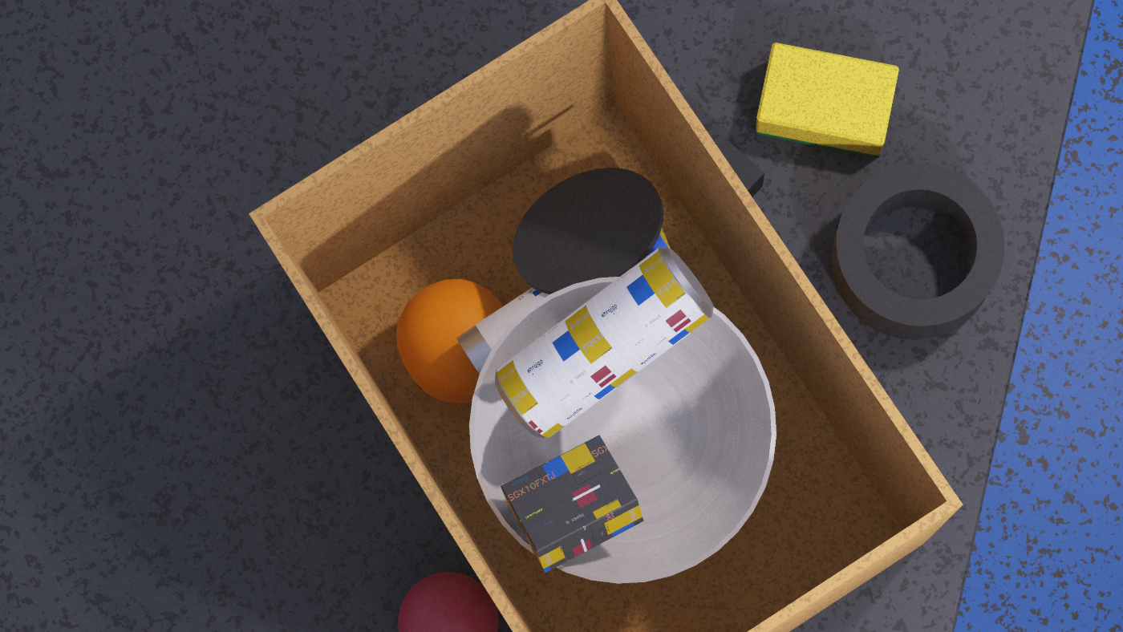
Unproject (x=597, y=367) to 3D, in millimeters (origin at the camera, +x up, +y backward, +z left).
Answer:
(-31, -1373, -21)

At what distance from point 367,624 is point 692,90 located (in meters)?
0.437

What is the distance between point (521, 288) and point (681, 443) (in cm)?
19.0

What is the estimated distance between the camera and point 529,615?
5.073 feet

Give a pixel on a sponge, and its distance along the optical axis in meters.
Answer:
[826,100], 1.574 meters

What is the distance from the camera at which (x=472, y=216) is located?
160.5 centimetres

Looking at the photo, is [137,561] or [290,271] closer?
[290,271]

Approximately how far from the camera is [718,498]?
1.446m

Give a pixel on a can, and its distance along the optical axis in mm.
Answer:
[603,343], 1369 mm

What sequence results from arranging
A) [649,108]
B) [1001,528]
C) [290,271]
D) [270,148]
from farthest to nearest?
[1001,528] → [270,148] → [649,108] → [290,271]

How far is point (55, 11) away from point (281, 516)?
1.335ft

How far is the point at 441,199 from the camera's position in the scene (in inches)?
61.91

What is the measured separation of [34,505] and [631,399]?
431 millimetres

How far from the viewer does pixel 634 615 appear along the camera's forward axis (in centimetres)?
154.3

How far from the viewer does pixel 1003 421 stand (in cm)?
240.0

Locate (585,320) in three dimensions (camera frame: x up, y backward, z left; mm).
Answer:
(-3, -1376, -15)

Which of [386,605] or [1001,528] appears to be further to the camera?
[1001,528]

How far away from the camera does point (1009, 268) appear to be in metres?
1.581

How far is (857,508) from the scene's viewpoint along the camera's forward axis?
5.085 feet
